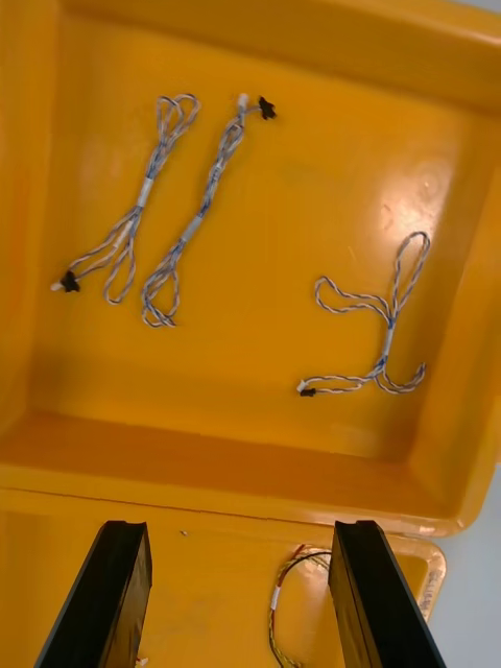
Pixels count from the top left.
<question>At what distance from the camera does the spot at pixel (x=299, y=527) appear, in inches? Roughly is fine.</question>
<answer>11 in.</answer>
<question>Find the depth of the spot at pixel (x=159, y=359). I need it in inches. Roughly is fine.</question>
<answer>12 in.</answer>
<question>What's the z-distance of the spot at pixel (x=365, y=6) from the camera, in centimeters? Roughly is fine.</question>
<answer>22 cm.</answer>
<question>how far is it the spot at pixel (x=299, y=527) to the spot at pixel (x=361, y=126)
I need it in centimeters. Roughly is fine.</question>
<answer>27 cm.</answer>
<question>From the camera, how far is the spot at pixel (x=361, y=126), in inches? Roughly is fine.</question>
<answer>11 in.</answer>
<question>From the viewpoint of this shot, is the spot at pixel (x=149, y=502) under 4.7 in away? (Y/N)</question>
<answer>N.</answer>
